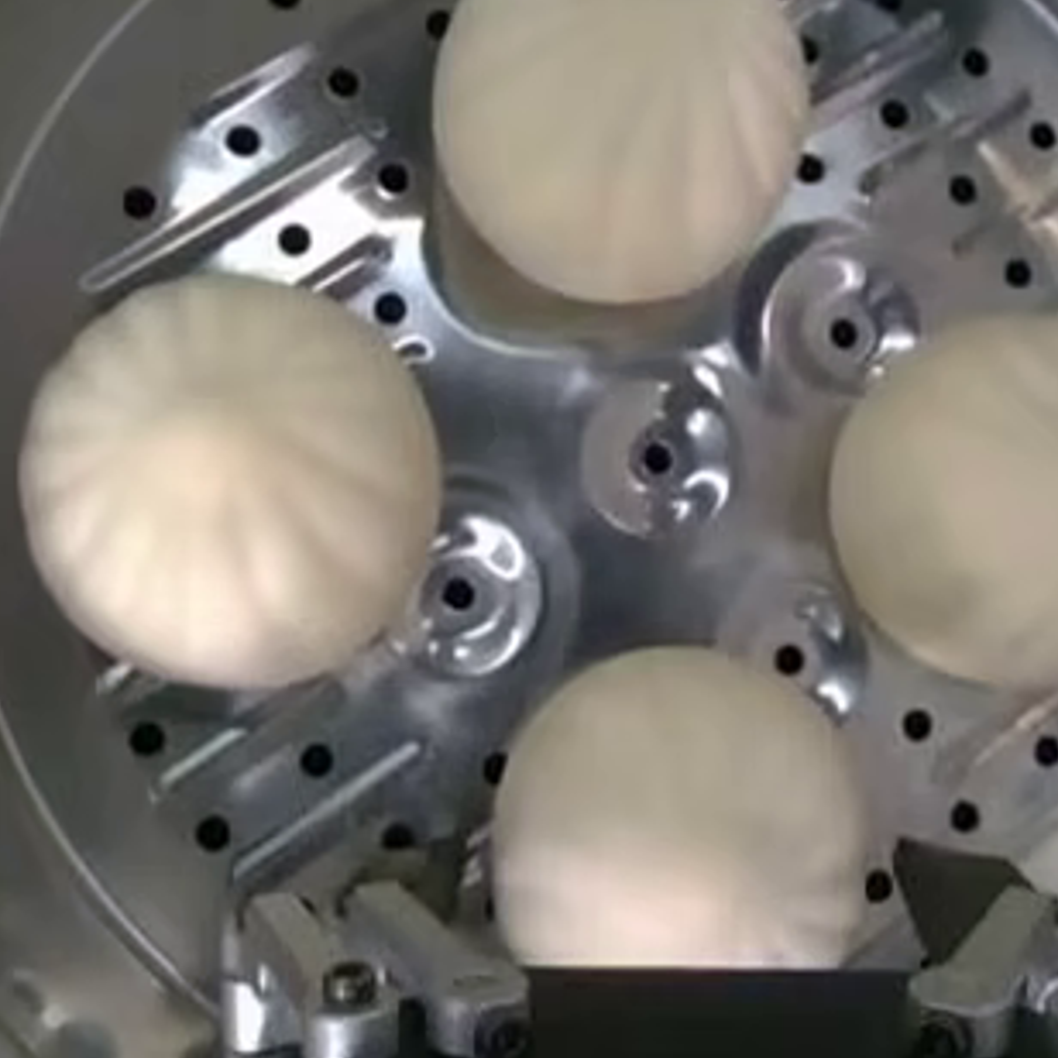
1. How broad is the smooth matt dough bun located at (231, 468)? Reply in plain English.
Measured across, the smooth matt dough bun located at (231, 468) comes to 0.071 meters.
2. what is distance of the smooth matt dough bun located at (231, 468) to the camera
Reply in plain English.
The distance between the lens and the smooth matt dough bun located at (231, 468) is 0.190 meters.
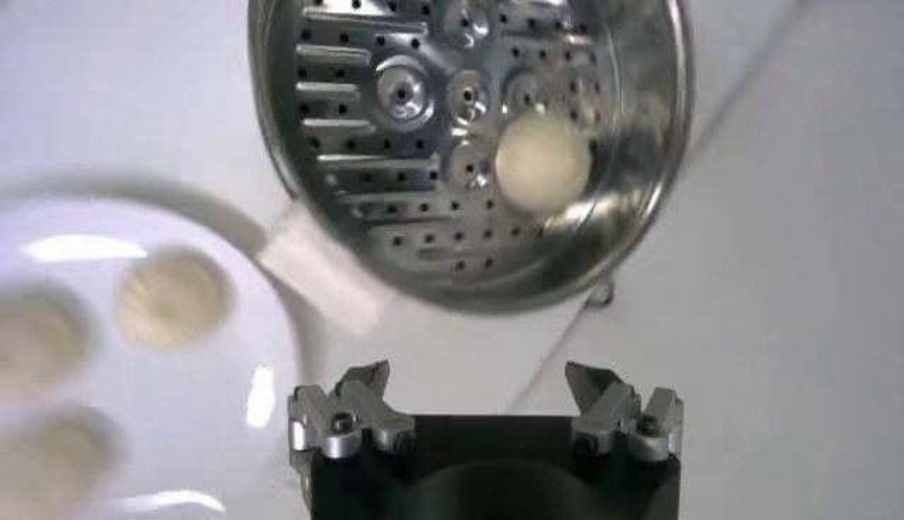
3. what is distance of the plate to the camera
Reply in plain English.
The distance between the lens and the plate is 0.424 meters.
